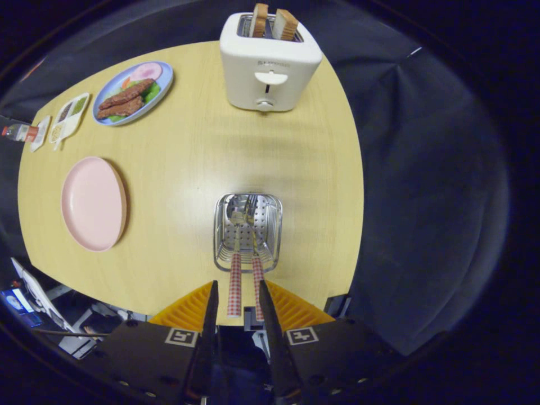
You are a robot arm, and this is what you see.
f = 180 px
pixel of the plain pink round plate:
93,203
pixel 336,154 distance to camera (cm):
32.8
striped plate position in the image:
not in view
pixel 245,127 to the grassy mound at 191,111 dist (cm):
no grassy mound visible
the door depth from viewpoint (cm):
not in this picture
